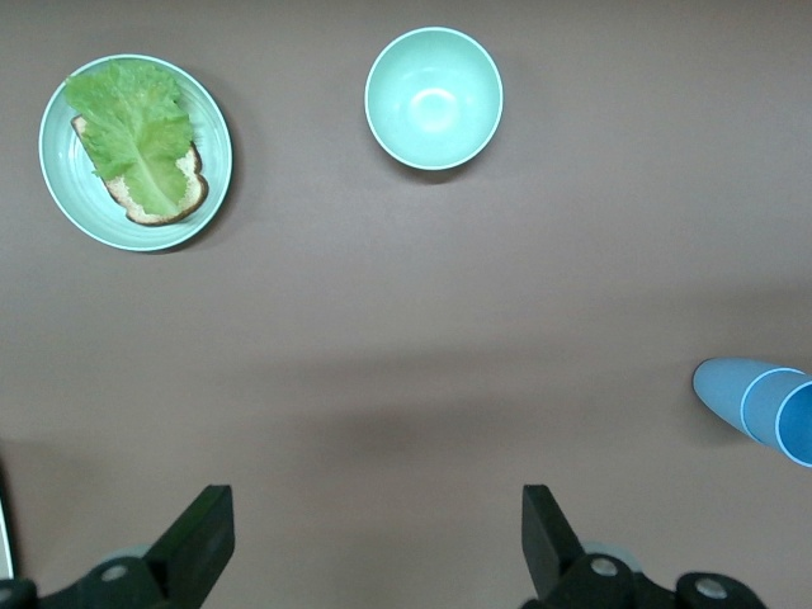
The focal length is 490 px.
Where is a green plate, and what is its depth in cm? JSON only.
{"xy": [80, 193], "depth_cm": 52.7}
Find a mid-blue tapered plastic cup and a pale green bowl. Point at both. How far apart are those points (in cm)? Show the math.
Mid-blue tapered plastic cup: at (726, 381), depth ~ 50.6 cm
Pale green bowl: at (433, 100), depth ~ 52.4 cm
Gap in the image plane ~ 42.5 cm
Depth gap = 52.4 - 50.6 = 1.8 cm
Distance = sqrt(gap in the image plane**2 + depth gap**2) = sqrt(42.5**2 + 1.8**2) = 42.5 cm
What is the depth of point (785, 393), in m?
0.43
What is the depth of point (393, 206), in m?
0.54
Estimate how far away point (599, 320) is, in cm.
56.1
